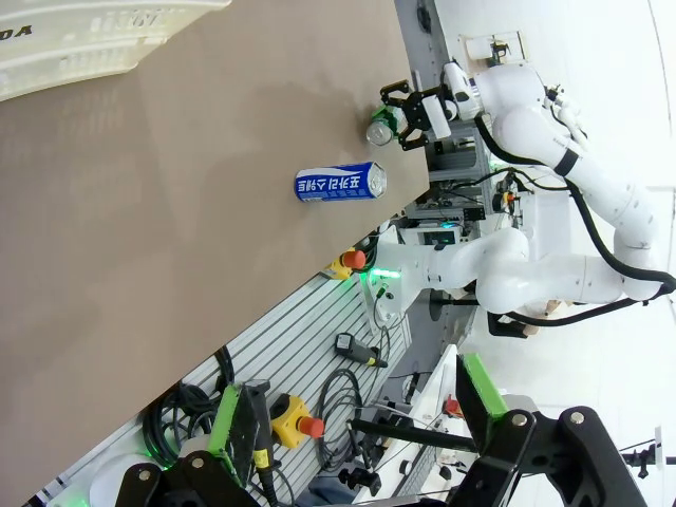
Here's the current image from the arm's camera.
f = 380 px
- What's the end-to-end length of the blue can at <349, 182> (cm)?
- I make the blue can at <349, 182> about 13.9 cm.
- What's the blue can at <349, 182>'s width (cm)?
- That'd be about 5.1 cm.
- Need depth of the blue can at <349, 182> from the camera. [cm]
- Close to 52.1 cm.
